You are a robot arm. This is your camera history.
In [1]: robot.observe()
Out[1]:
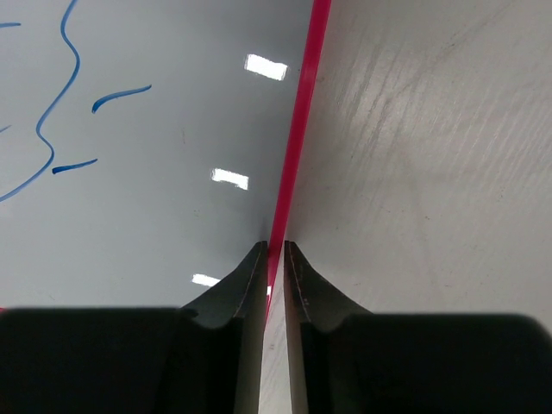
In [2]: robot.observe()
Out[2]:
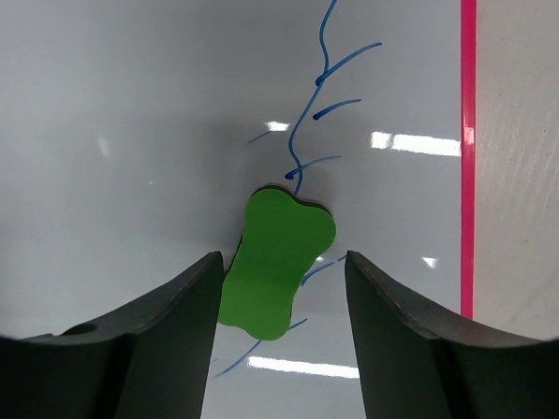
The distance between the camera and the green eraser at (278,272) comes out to 16.6 cm.
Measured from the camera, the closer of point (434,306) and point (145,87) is point (434,306).
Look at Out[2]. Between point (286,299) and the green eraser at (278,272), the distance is 1.4 cm.
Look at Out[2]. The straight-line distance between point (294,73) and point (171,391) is 12.9 cm.
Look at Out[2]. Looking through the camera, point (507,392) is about 4.5 cm away.
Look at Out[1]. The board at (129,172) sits 14.7 cm from the camera.
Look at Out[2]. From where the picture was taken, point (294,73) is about 15.8 cm away.
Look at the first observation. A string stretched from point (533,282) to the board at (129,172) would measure 18.8 cm.
